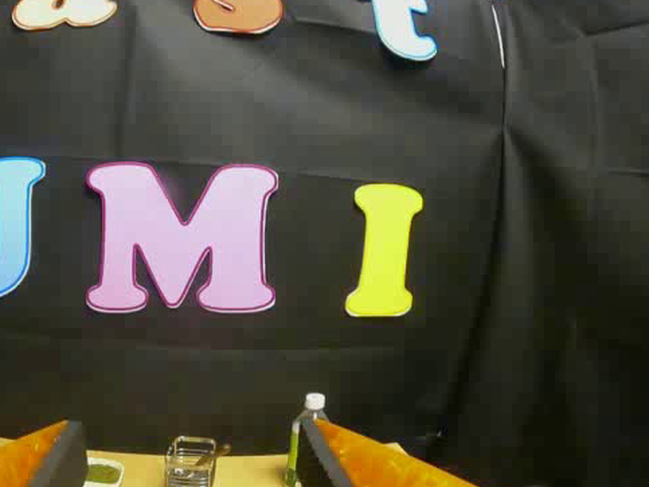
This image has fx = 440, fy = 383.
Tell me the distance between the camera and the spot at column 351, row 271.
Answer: 36.2in
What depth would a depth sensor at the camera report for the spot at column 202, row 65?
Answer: 32.4in
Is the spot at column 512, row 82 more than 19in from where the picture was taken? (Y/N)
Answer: Y
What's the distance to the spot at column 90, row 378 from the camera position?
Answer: 29.1in
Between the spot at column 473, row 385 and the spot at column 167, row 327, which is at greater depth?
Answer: the spot at column 473, row 385
